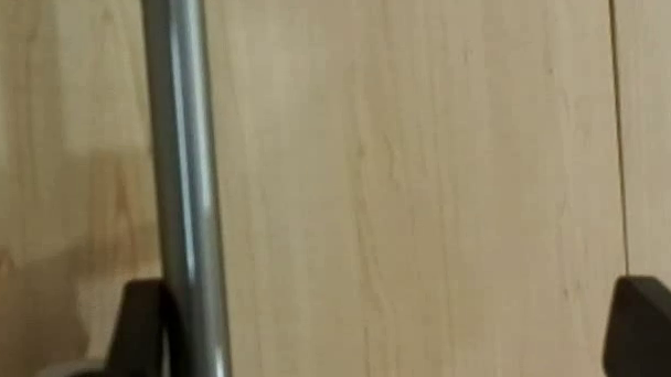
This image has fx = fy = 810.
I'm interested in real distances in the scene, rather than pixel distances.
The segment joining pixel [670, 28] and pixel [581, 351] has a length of 19 cm.
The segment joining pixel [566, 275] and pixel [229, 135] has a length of 20 cm.
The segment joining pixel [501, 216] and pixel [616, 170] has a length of 10 cm.
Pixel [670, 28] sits 47 cm from the camera.
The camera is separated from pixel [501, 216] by 36 cm.
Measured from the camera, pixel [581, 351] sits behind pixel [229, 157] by 14 cm.
